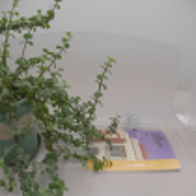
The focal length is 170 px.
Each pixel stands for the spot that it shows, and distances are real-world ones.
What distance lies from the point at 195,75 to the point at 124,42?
285mm

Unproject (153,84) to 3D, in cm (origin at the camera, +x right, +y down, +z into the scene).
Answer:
(17.6, -4.9, 50.3)

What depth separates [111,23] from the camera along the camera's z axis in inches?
36.69

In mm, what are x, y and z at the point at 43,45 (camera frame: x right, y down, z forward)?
(-152, -159, 438)

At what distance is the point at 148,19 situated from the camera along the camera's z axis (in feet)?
3.05

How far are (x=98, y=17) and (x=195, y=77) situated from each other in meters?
0.67

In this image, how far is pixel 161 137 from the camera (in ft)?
1.61

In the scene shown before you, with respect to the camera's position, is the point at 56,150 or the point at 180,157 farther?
the point at 180,157

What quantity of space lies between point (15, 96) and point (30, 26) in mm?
174

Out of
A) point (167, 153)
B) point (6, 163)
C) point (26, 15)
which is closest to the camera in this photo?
point (6, 163)

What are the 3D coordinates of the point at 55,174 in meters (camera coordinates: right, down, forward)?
(-0.091, 0.155, 0.303)

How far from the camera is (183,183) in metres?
0.33

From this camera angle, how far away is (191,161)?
0.41m

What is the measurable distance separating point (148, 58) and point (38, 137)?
1.333 feet

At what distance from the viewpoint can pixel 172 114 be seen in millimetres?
702

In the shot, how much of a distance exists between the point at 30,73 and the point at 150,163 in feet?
1.38

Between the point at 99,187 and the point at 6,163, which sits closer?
the point at 99,187

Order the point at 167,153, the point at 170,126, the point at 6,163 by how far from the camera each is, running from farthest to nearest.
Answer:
the point at 170,126 > the point at 167,153 > the point at 6,163

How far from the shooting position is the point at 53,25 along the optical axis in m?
0.90

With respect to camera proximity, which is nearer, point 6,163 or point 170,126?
point 6,163

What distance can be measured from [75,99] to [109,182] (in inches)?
7.86

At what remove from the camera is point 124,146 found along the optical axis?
0.45 meters

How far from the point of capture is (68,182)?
0.33m
